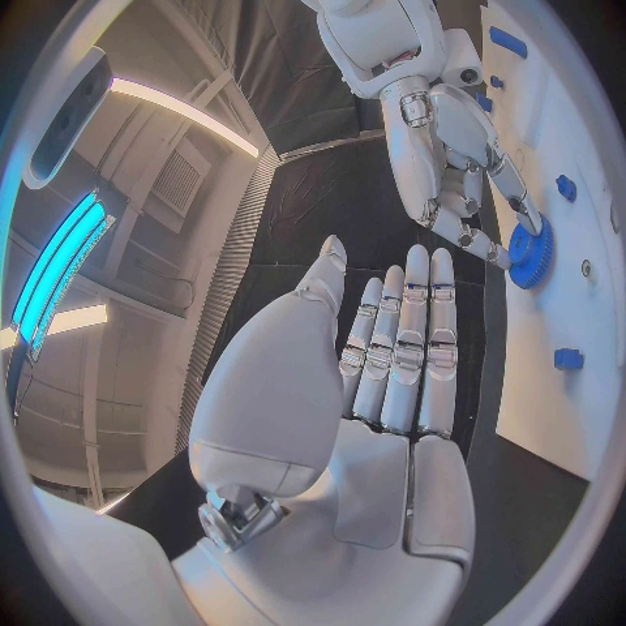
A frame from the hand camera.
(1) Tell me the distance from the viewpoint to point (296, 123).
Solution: 95.7 centimeters
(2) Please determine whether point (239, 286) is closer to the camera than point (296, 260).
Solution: no
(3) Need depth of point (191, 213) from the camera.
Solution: 143.1 centimeters
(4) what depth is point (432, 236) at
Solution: 61.3 centimeters
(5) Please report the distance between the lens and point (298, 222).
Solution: 98.2 centimeters
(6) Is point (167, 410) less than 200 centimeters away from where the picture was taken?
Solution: yes
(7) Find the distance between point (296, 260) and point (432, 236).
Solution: 66.7 centimeters
